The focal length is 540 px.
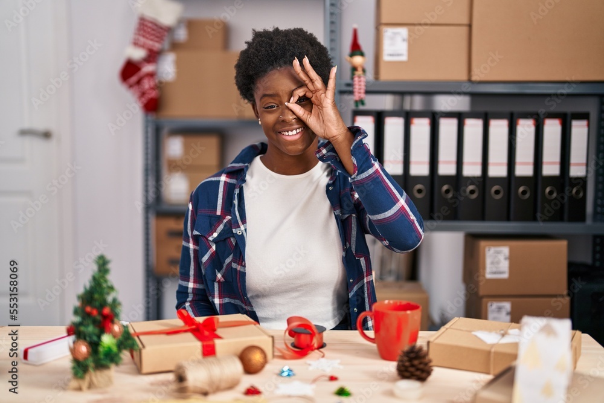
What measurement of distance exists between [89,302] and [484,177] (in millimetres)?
1476

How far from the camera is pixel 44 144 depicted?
2.84m

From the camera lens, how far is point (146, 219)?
2660mm

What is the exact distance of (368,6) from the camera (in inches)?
108

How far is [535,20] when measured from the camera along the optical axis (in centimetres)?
180

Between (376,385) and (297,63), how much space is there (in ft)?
2.39

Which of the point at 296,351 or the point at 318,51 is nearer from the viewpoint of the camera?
the point at 296,351

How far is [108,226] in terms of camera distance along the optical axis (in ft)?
9.72

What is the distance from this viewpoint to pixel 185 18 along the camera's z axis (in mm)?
2652

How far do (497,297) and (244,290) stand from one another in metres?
1.01

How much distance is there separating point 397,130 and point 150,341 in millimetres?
1277

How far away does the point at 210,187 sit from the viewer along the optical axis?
135 centimetres

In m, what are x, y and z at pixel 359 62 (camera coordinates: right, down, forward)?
(0.19, -0.47, 1.83)

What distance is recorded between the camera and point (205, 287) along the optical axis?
1313mm

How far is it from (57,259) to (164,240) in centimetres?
73

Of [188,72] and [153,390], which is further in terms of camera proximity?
[188,72]

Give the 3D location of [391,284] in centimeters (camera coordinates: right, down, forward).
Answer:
(36, 33, 218)

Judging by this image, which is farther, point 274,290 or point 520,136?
point 520,136

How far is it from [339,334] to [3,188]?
2.50 m

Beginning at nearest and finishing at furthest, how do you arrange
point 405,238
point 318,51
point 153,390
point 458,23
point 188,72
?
point 153,390
point 405,238
point 318,51
point 458,23
point 188,72

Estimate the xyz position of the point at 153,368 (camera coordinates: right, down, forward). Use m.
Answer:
(-0.21, 0.24, 0.77)

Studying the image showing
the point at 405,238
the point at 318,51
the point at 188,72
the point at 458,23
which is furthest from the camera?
the point at 188,72

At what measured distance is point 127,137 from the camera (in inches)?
114
